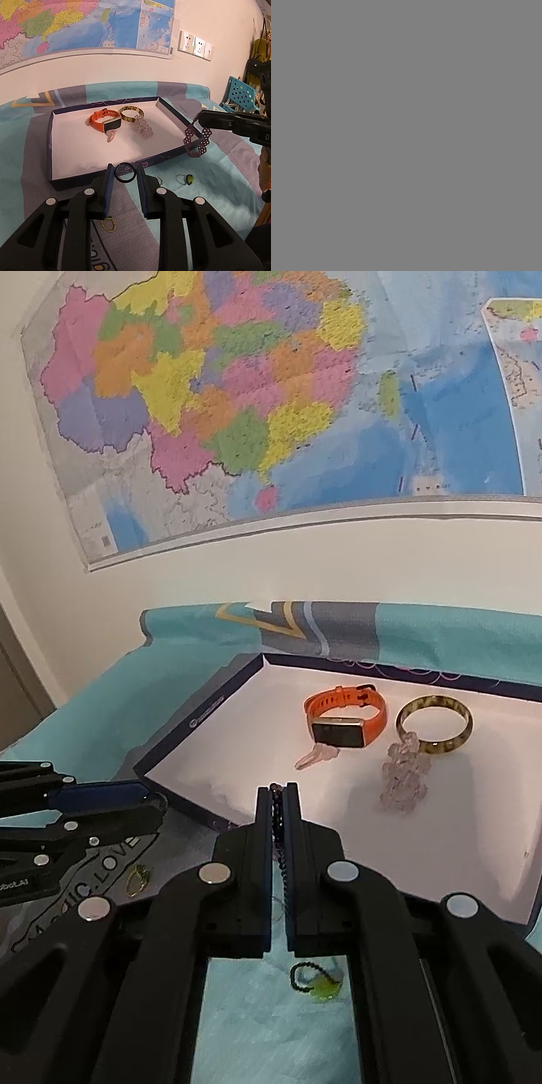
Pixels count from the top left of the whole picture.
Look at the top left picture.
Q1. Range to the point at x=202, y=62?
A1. 48.2cm

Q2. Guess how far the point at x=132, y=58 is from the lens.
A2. 35.7cm

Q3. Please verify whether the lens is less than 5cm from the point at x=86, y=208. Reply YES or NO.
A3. NO

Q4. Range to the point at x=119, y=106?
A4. 32.5cm

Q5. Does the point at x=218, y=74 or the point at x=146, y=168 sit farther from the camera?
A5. The point at x=218, y=74

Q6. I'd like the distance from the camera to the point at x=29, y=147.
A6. 19.2cm

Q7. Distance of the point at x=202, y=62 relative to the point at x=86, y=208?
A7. 67.5cm

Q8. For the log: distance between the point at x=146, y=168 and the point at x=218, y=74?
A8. 74.7cm

